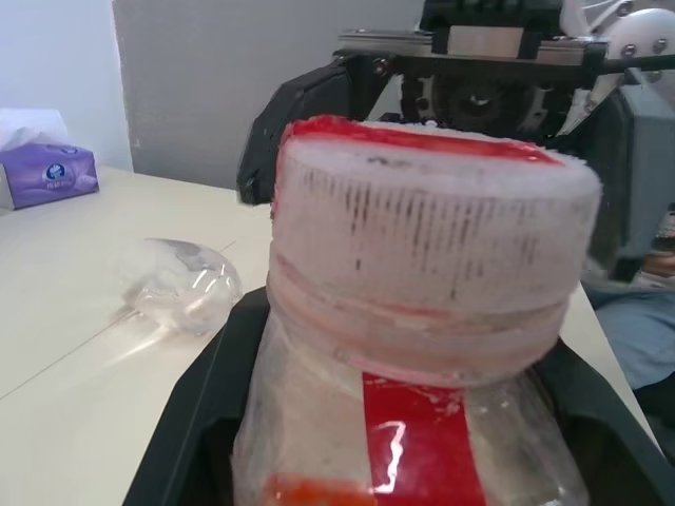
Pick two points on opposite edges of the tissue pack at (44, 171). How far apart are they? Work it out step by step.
True span ~ 7.7 cm
Endpoints: (39, 143), (50, 200)
Apparent span = sqrt((50 - 39)**2 + (200 - 143)**2) = 58 px
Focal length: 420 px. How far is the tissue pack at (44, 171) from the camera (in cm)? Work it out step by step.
Depth = focal length * true span / apparent span = 420 * 7.7 / 58 = 55.8 cm
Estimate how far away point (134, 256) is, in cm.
31.6
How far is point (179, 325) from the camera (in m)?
0.30
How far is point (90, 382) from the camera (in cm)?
26.6
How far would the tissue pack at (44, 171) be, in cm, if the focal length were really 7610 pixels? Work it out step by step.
Depth = focal length * true span / apparent span = 7610 * 7.7 / 58 = 1010.3 cm
